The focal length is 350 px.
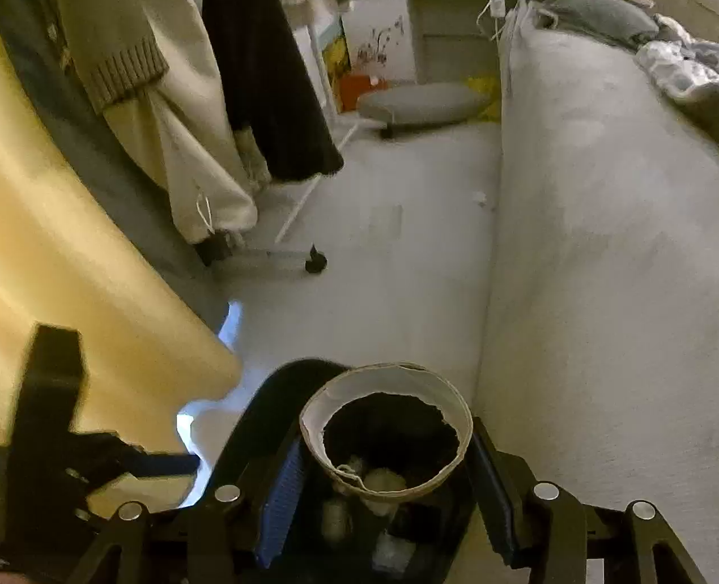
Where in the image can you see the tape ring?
[387, 434]

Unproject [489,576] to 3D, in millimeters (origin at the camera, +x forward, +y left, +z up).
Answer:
(116, -60, -135)

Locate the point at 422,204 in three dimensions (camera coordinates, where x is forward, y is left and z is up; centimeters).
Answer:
(87.2, -16.0, 22.9)

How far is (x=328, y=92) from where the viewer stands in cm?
117.1

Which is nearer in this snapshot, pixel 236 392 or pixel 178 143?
pixel 178 143

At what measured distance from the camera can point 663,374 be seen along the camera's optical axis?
10.5cm

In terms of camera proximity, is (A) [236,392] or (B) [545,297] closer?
(B) [545,297]

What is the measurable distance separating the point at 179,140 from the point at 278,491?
0.45m

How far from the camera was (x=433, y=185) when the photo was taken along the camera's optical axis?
920 millimetres

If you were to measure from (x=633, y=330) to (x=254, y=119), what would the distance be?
1.711 ft

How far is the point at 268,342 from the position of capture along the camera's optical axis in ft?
2.28

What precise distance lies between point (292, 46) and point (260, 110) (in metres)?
0.11

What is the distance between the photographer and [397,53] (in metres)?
1.26

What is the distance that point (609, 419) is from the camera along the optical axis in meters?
0.11

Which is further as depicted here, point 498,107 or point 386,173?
point 498,107

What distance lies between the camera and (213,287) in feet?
2.38

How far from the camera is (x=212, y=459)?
56.7cm

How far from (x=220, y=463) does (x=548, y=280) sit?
0.30 metres
